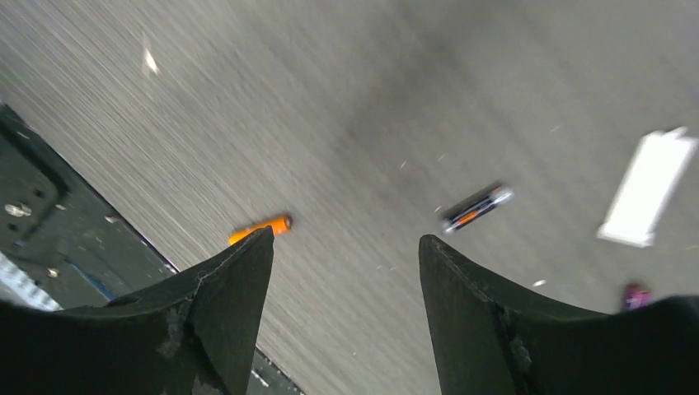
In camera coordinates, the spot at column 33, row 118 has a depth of 9.4 inches.
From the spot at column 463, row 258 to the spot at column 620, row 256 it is 6.3 inches.
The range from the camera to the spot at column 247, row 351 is 4.6 inches.
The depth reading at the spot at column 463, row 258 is 4.4 inches.
